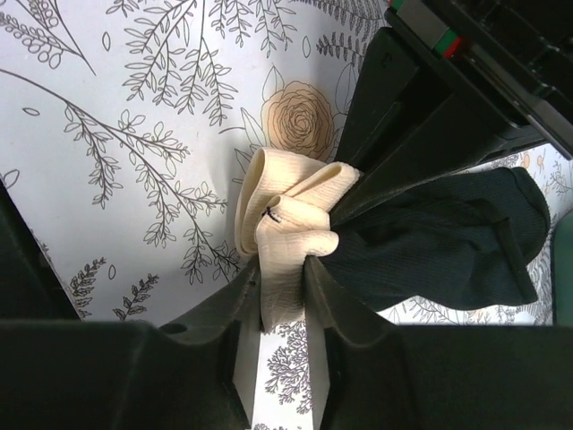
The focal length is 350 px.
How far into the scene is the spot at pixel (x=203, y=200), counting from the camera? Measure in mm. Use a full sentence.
From where the picture was taken, the spot at pixel (x=203, y=200) is about 142 mm away.

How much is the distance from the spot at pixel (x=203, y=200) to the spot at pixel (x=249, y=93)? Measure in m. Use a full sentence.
A string stretched from the spot at pixel (x=203, y=200) to the spot at pixel (x=249, y=93) would measure 0.049 m.

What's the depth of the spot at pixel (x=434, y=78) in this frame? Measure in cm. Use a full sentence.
From the viewpoint of this photo, the spot at pixel (x=434, y=78) is 12.7 cm away.

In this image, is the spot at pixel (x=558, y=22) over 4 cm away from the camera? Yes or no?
yes

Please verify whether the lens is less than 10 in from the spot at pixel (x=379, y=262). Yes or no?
yes

